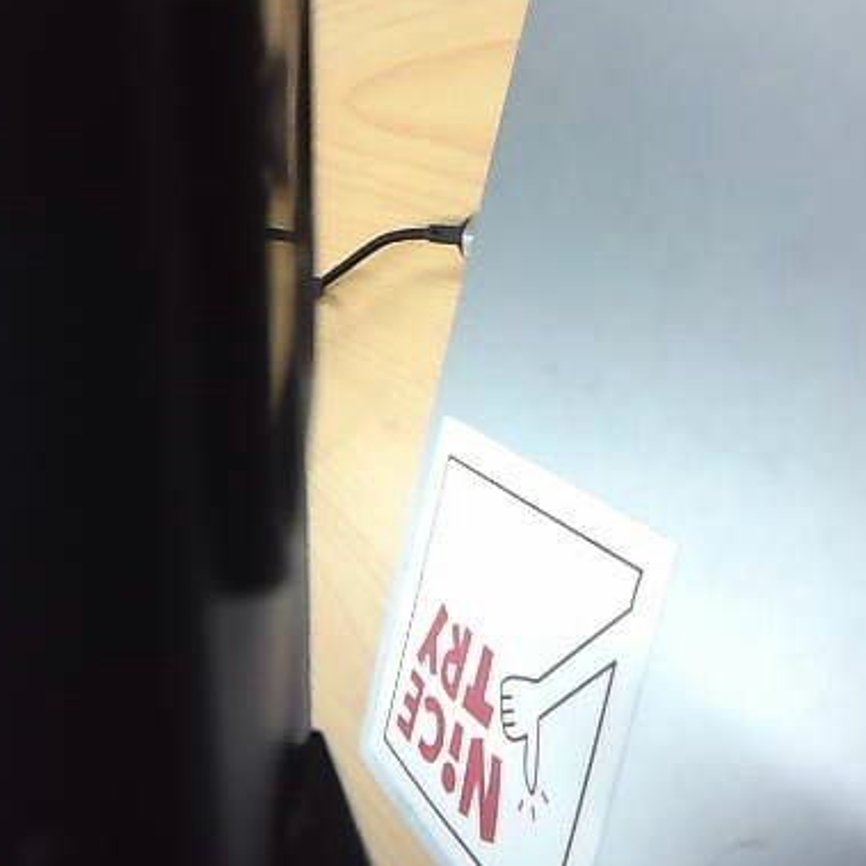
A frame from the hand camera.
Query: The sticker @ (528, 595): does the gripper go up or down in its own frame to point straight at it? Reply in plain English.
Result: You'd move down.
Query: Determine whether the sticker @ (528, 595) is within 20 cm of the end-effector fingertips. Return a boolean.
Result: true
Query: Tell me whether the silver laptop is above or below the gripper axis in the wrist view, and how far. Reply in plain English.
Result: Around 0.4 cm up, I think.
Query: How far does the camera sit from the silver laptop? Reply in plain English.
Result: 16.9 cm from the camera.
